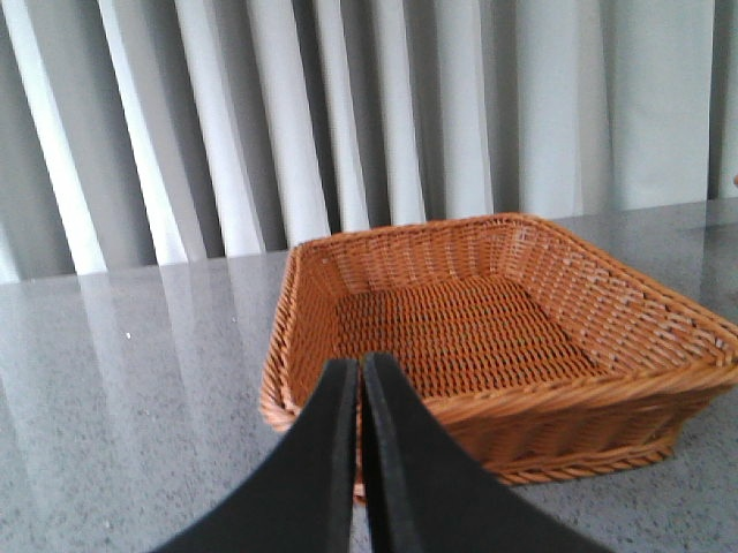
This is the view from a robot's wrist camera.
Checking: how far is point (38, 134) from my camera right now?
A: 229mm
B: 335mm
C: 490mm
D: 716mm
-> D
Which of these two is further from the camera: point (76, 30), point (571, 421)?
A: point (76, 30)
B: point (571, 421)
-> A
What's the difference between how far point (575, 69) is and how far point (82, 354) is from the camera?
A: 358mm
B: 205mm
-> B
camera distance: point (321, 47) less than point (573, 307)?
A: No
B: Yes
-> A
